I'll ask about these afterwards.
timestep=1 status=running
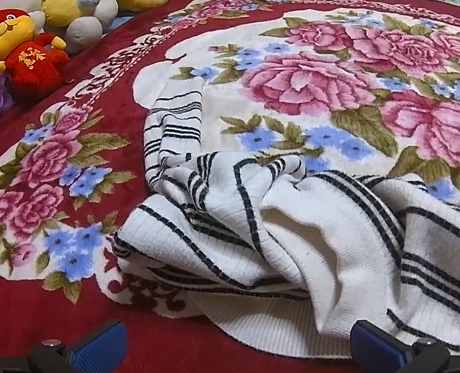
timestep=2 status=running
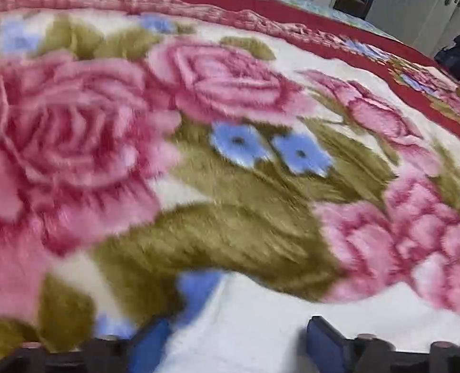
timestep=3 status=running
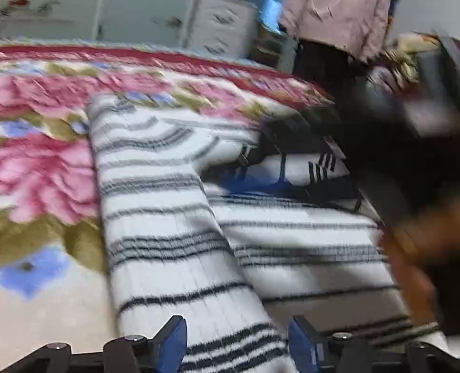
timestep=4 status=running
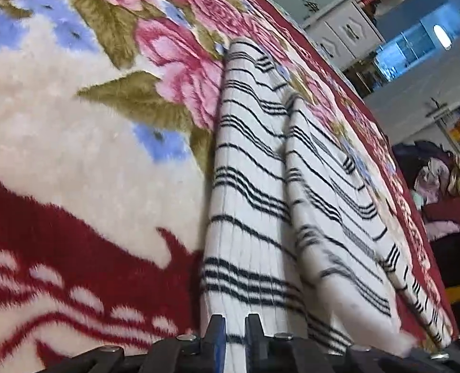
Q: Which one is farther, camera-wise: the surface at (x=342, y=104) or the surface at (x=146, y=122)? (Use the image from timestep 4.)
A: the surface at (x=342, y=104)
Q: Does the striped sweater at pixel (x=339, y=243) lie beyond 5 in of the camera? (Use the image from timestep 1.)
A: yes
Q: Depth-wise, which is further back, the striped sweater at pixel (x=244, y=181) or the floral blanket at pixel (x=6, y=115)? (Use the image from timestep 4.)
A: the striped sweater
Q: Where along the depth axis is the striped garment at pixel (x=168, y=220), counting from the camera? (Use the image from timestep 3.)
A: ~10.6 in
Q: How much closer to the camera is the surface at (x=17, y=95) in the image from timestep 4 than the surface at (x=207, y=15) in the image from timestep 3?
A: 79.7 in
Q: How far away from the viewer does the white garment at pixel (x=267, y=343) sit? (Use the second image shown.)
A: ~5.5 in
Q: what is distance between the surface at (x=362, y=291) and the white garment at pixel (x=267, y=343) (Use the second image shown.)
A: ~3.2 in
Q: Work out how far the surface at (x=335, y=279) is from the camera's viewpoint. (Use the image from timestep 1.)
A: ~10.7 in
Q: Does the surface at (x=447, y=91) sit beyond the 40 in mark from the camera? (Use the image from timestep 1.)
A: no
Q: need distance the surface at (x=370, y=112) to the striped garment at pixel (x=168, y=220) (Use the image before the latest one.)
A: ~6.7 in
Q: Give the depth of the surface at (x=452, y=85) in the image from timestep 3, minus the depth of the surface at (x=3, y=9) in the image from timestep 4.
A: -2.3 in
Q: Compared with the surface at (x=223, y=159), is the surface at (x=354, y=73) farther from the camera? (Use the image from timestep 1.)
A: yes
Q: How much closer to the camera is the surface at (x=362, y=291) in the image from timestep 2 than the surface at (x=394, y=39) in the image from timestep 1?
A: 22.6 in
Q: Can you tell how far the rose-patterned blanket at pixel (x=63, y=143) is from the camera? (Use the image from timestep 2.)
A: ~8.7 in
